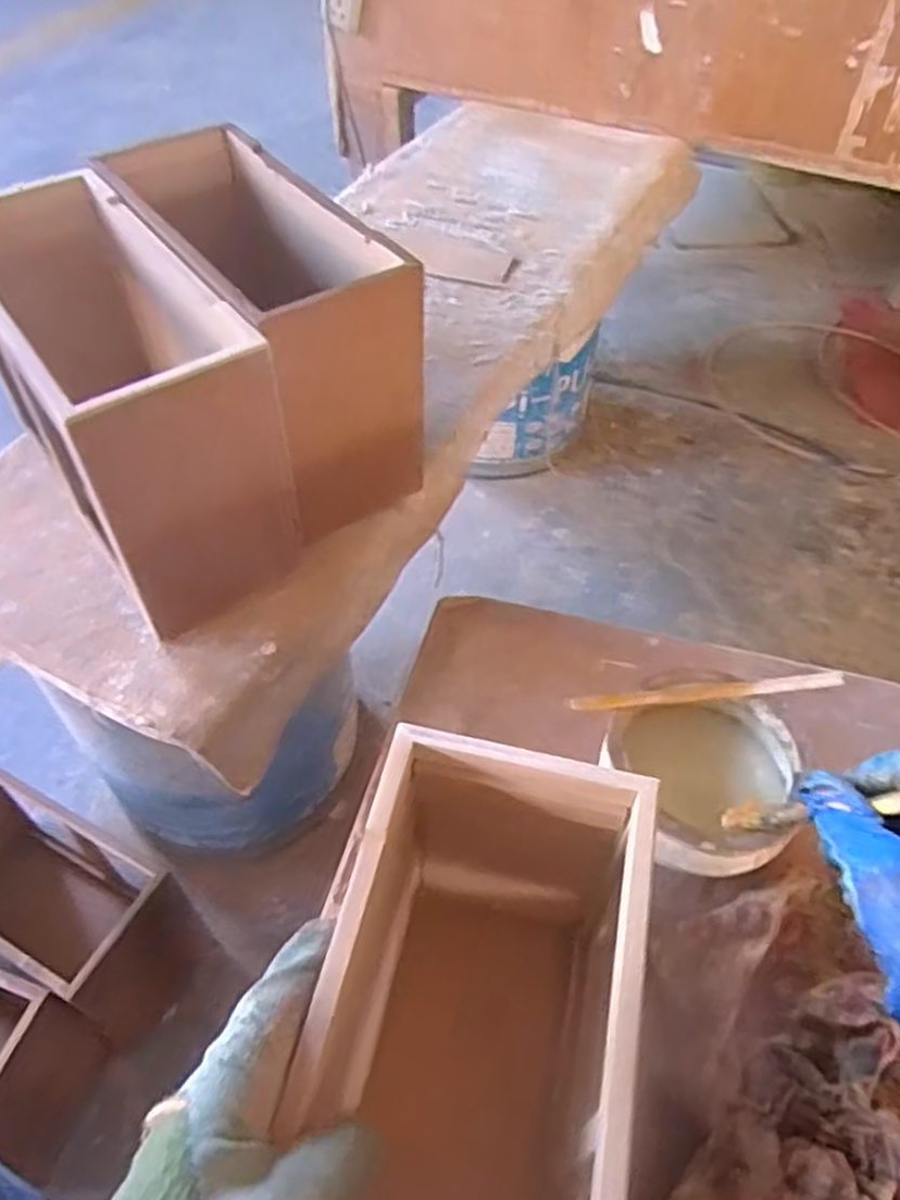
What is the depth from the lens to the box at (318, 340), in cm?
68.8
